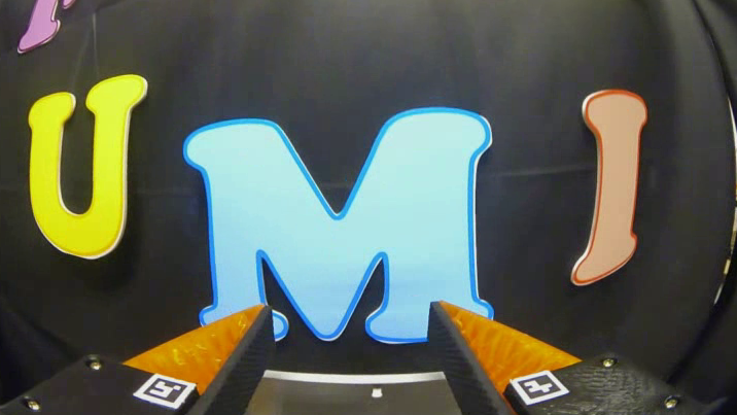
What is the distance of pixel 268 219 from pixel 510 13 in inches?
16.11

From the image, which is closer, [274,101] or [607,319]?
[274,101]

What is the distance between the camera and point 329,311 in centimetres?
34.0

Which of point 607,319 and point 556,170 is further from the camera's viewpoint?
point 607,319

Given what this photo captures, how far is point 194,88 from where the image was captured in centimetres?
33.4

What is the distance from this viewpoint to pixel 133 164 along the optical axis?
13.36 inches

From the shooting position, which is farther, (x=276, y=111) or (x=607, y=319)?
(x=607, y=319)

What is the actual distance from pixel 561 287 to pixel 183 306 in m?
0.488

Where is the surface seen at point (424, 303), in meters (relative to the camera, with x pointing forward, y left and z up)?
(0.341, -0.061, -0.119)

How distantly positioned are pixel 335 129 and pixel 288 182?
3.16 inches

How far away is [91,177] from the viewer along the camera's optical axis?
0.333 m

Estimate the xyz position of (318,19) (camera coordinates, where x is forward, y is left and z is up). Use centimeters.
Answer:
(32.8, 5.8, 25.2)

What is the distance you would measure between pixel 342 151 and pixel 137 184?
268 millimetres

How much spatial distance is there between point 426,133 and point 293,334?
294 mm

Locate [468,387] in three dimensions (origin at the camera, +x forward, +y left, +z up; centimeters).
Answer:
(9.5, -3.5, -7.2)

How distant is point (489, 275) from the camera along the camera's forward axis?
13.95 inches

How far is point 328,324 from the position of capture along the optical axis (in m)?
0.343

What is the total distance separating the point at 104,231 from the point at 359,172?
34.8cm

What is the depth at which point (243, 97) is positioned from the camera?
1.097ft

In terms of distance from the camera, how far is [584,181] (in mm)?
342

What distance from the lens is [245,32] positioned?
330 mm
